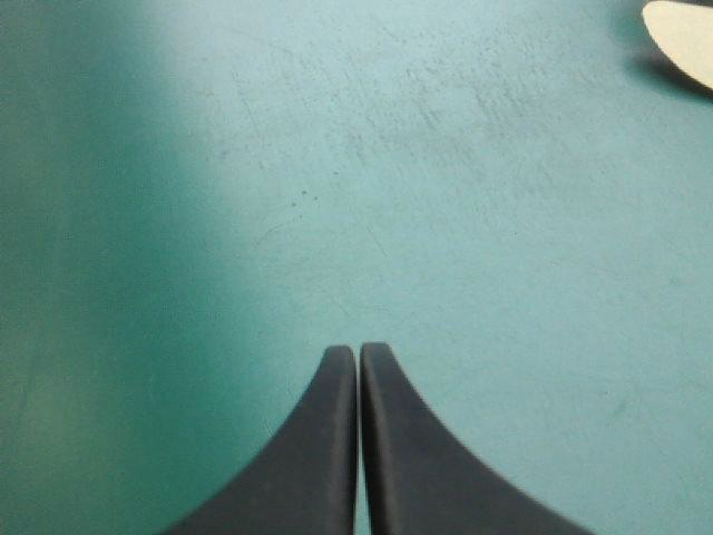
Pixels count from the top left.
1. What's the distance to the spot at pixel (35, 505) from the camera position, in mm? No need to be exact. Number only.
260
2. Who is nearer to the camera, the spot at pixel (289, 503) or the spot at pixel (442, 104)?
spot at pixel (289, 503)
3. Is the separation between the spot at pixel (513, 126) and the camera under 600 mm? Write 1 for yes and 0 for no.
1
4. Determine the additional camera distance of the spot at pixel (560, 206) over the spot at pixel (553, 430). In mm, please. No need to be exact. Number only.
93
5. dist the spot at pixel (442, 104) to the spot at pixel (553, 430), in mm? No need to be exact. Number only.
261
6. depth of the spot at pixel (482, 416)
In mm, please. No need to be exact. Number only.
281
